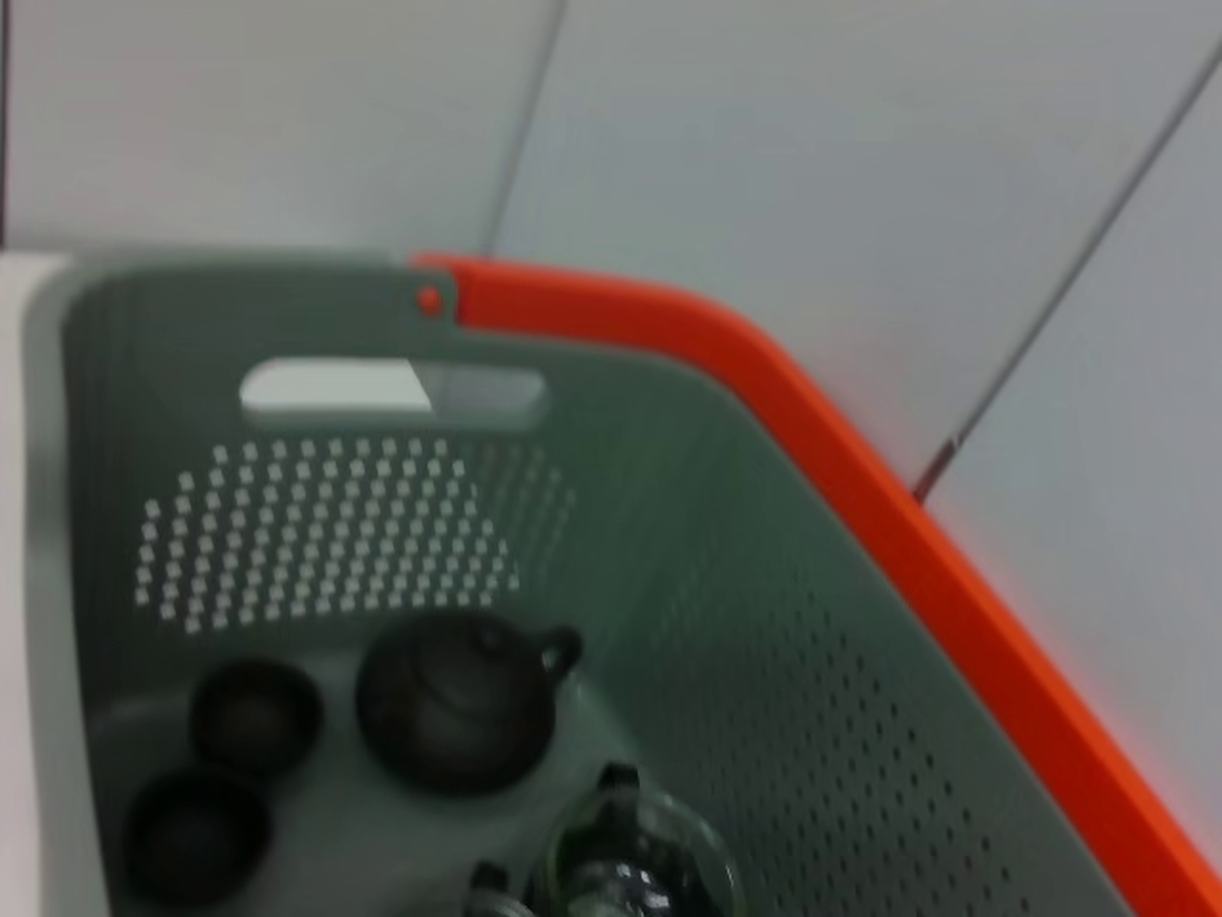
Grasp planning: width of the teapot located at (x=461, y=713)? 7.7cm
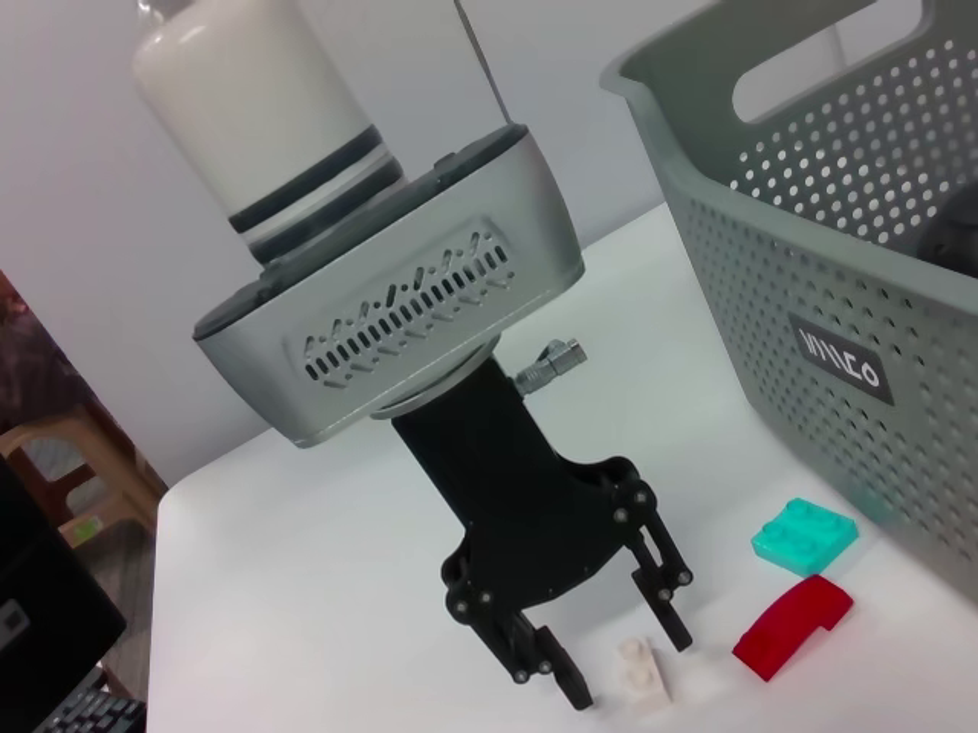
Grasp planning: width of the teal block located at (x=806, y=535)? 3.3cm
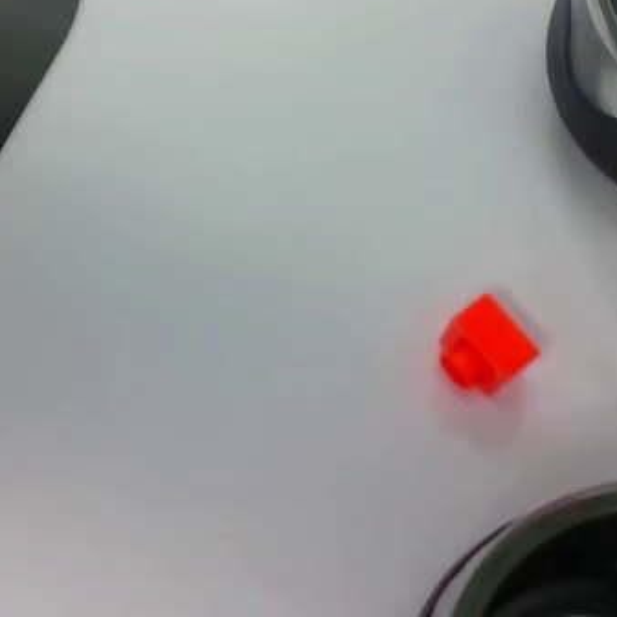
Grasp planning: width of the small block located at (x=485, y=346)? 1.8cm
